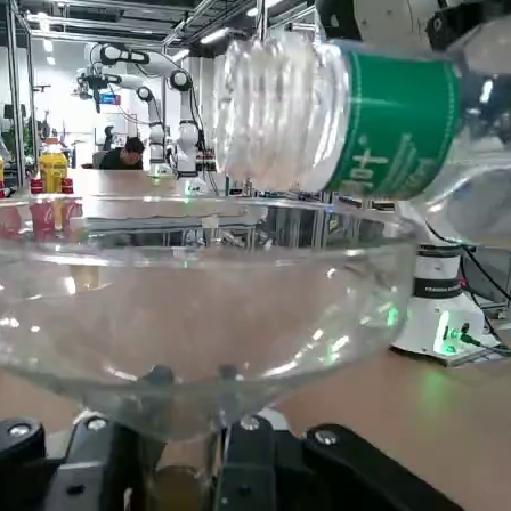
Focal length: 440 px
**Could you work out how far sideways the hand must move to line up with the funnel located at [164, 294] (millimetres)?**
left by 1 millimetre

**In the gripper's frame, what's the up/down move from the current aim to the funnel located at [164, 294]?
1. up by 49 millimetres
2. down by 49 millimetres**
1

